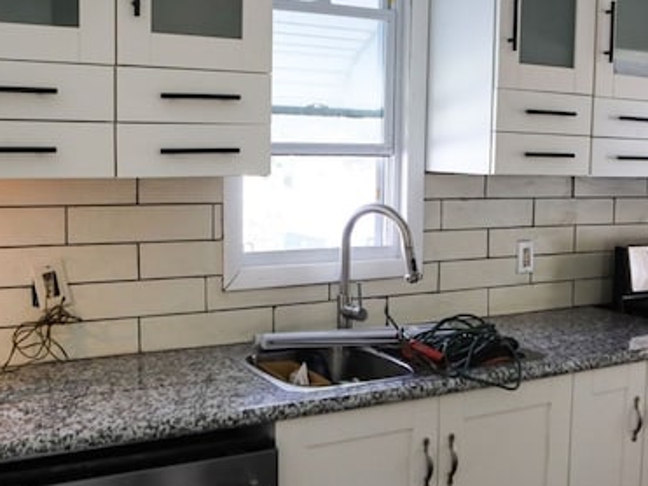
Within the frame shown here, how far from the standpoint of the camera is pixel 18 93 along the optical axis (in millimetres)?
1953

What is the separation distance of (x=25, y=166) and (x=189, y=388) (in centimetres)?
60

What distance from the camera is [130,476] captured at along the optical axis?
180 centimetres

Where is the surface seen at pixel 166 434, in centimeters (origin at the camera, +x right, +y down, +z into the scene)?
(-31, 39, 184)

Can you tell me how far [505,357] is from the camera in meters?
2.37

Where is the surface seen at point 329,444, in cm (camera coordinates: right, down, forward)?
(1, 46, 204)

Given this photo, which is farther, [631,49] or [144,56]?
[631,49]

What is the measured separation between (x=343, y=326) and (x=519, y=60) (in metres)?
0.93

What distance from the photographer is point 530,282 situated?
10.1ft

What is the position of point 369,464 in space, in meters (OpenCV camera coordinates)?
(0.11, 0.52, 2.10)

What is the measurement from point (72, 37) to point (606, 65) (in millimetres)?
1600

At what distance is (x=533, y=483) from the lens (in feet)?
7.80

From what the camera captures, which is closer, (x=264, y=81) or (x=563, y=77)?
(x=264, y=81)

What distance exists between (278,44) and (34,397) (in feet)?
3.97

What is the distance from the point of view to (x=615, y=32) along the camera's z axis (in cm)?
275

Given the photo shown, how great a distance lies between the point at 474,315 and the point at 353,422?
3.28 feet

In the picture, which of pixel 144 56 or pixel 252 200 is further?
pixel 252 200

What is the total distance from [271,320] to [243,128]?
676 millimetres

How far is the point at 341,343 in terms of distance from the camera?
2.46 meters

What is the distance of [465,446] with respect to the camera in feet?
7.35

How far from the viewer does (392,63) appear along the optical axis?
111 inches
